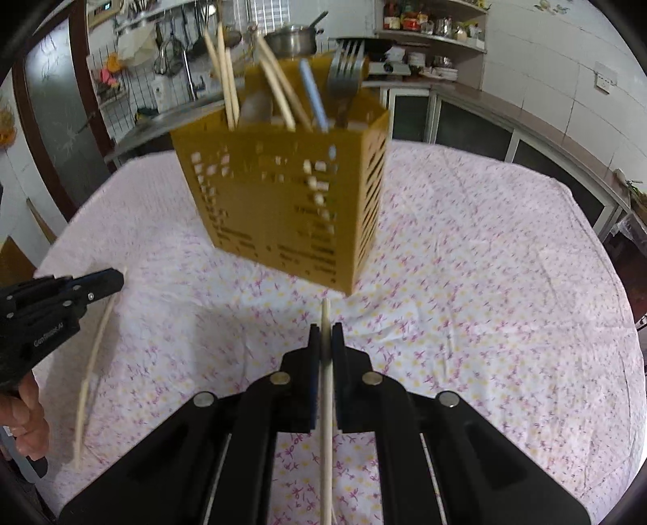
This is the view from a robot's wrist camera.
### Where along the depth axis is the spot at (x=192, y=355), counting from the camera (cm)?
16.8

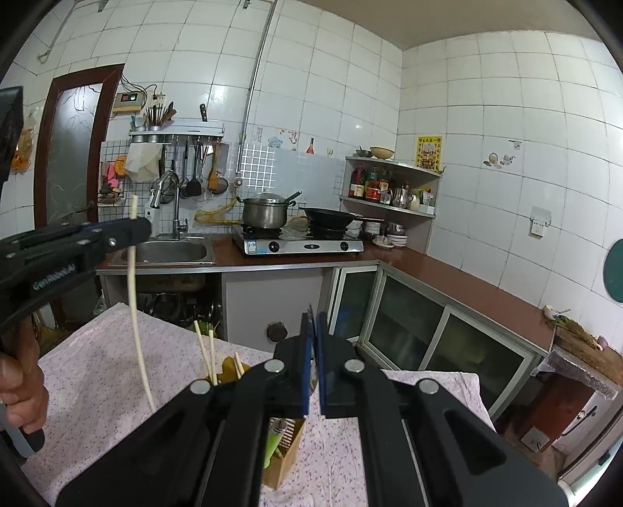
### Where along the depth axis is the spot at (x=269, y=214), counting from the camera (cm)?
120.1

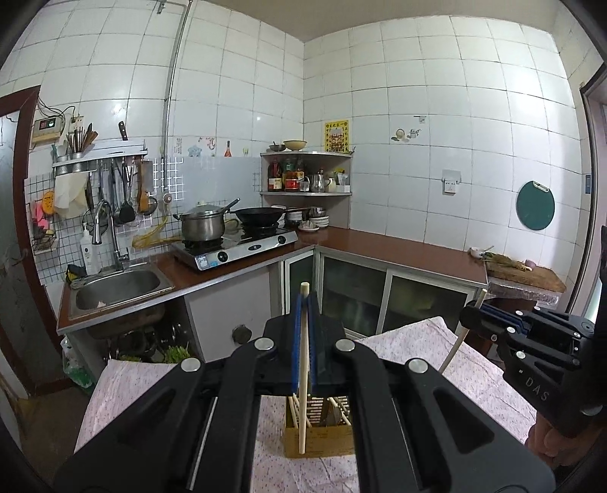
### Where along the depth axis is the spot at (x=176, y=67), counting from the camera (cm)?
104.5

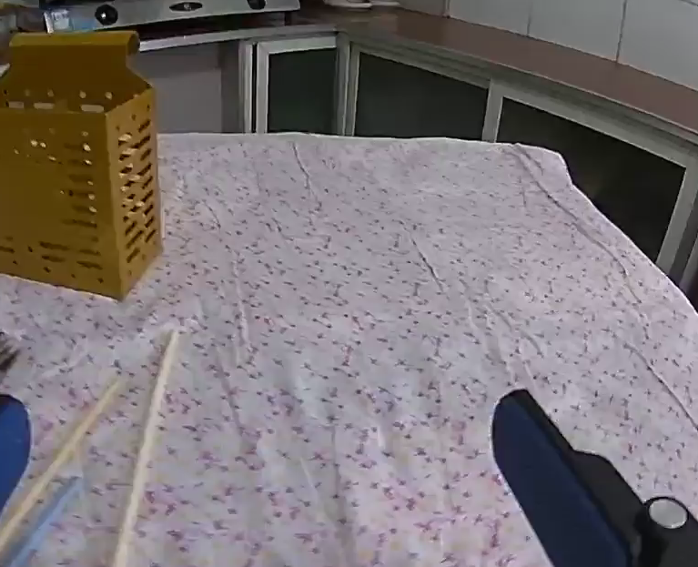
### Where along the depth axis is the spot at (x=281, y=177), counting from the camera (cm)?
59.5

